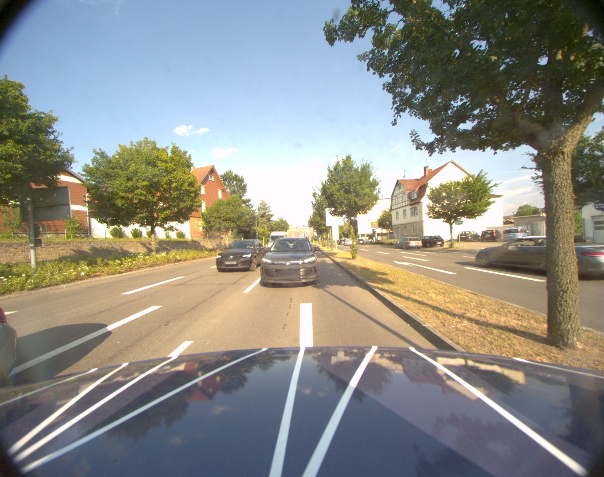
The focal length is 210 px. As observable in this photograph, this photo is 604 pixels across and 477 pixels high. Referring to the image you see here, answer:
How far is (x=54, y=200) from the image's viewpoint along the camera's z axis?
8994 millimetres

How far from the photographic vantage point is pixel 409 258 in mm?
15433

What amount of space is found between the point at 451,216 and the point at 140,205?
1052 inches

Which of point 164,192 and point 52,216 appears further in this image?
point 164,192

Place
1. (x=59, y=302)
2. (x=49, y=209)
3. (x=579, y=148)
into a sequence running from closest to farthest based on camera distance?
(x=579, y=148), (x=59, y=302), (x=49, y=209)

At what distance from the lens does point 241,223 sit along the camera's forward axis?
84.4ft

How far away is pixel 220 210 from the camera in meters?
23.9

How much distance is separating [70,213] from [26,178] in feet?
5.97

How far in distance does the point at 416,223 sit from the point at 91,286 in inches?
1483

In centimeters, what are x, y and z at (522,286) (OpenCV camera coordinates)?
(674, 139, 652)

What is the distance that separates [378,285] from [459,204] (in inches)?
778

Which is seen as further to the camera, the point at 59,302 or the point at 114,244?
the point at 114,244

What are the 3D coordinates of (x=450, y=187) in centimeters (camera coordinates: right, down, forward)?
(1428, -521, 2062)

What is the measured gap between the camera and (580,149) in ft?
6.85

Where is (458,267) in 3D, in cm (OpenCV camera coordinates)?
(768, 133, 1051)

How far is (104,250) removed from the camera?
61.2 feet

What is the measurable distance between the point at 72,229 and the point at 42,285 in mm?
15047

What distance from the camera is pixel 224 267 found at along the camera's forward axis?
9.98m

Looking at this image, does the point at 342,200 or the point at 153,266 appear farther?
the point at 153,266

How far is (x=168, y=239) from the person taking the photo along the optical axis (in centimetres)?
2668

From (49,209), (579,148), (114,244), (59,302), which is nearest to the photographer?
(579,148)

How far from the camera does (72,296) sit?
6972 millimetres

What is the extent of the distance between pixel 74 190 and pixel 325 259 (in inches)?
944
